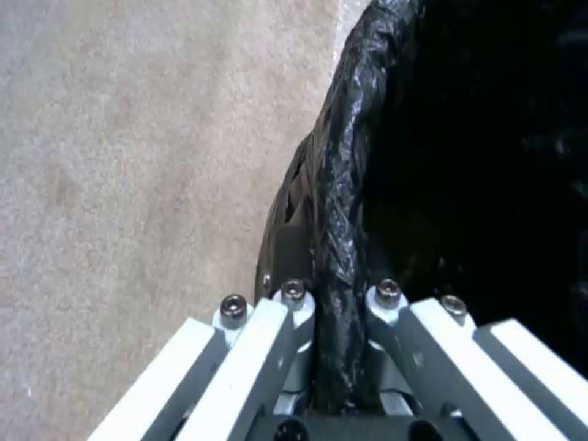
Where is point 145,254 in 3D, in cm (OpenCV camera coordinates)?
(-15.8, 2.8, 31.8)

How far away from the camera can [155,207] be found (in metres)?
0.333

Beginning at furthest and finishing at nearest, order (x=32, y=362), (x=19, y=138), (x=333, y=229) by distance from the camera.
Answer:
(x=19, y=138) → (x=32, y=362) → (x=333, y=229)

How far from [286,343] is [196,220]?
10.97 inches

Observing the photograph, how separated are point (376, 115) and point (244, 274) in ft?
0.818

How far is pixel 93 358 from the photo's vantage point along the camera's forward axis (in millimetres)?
283

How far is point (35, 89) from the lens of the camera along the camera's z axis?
1.105 ft

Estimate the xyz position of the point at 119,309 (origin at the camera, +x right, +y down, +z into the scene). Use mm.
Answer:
(-176, 67, 299)

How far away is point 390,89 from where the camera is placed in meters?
0.122

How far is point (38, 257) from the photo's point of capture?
0.296 meters

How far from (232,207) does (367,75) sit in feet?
0.863

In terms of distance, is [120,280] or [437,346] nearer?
[437,346]

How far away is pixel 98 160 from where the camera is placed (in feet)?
1.092

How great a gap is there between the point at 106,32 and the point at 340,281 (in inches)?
16.99

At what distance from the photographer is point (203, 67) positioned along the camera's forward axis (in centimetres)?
40.2

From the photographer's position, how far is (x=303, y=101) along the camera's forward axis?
1.385 ft

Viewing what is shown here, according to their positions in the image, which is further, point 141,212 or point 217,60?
point 217,60

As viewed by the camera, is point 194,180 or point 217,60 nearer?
point 194,180

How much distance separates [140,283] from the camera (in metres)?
0.310

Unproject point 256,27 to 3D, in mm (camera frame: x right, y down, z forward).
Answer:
(-55, -214, 440)

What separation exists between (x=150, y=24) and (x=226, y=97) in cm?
13.0

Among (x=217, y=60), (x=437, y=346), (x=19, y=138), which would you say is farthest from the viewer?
(x=217, y=60)
